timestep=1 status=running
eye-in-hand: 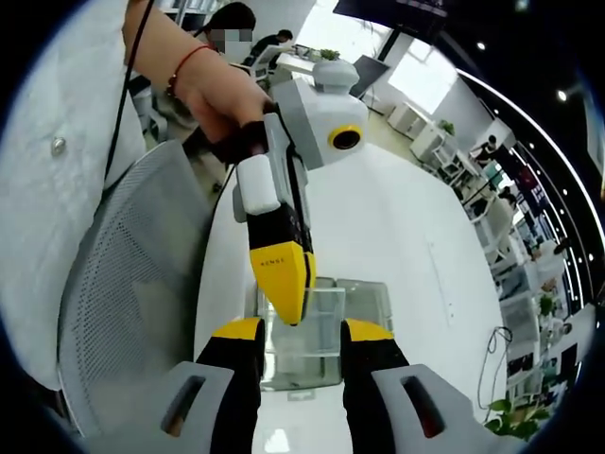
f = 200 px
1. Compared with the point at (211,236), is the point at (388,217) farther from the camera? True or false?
true
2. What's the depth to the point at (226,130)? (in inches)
5.7 in
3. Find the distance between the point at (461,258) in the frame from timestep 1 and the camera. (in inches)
23.0 in
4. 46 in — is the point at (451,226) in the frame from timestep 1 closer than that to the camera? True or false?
true
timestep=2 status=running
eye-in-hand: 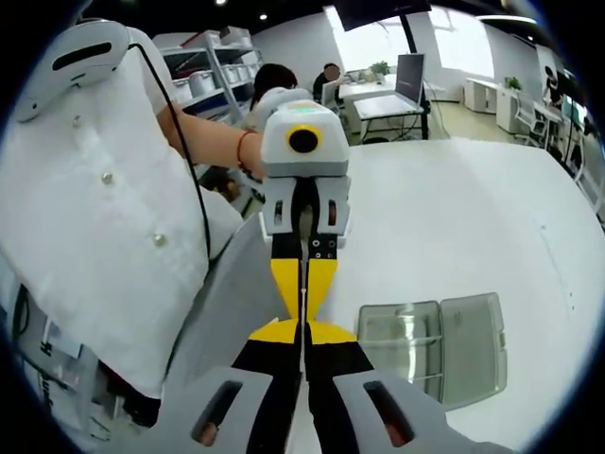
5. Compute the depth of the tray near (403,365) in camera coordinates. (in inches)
8.3 in
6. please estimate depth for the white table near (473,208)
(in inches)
13.5 in
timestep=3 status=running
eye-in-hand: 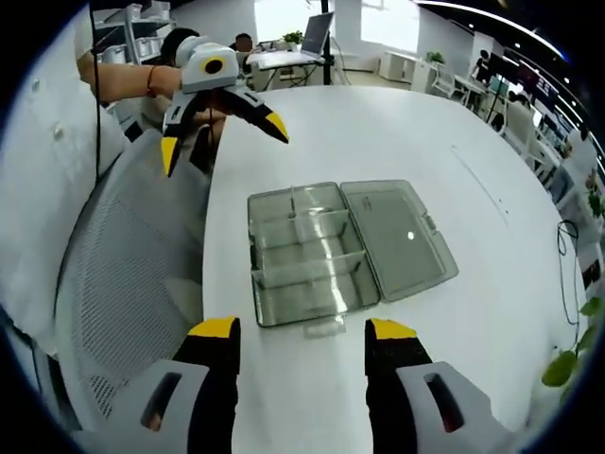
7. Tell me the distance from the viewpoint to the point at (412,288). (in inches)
7.4 in
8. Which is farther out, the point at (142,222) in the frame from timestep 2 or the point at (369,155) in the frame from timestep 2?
the point at (369,155) in the frame from timestep 2
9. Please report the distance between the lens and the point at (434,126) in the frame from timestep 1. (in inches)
111.0 in
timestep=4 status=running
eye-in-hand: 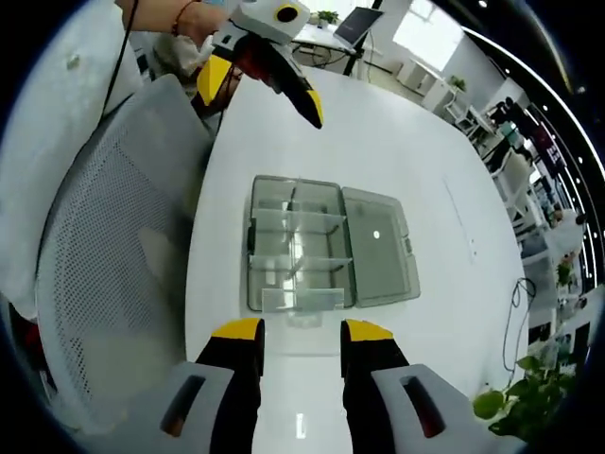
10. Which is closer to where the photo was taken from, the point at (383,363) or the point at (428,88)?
the point at (383,363)
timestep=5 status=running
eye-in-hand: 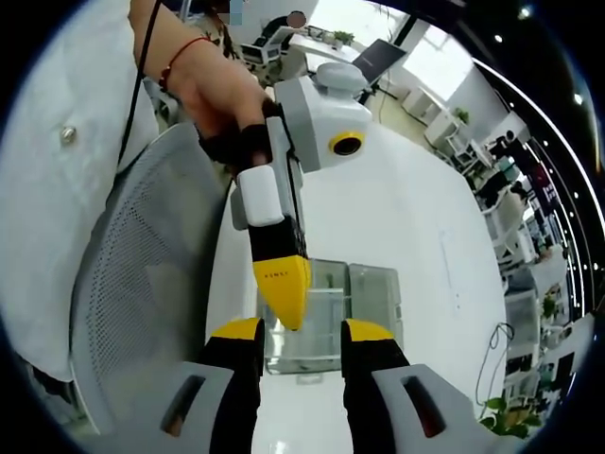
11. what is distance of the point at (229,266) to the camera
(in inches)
11.1 in
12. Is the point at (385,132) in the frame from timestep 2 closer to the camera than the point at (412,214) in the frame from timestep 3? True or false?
false
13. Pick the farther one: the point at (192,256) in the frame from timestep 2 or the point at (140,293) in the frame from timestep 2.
the point at (192,256) in the frame from timestep 2
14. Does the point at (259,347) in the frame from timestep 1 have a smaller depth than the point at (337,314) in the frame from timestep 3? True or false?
true
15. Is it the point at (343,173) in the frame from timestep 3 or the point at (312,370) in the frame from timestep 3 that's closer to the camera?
the point at (312,370) in the frame from timestep 3
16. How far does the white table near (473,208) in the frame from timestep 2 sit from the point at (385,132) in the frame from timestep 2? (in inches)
103.5 in
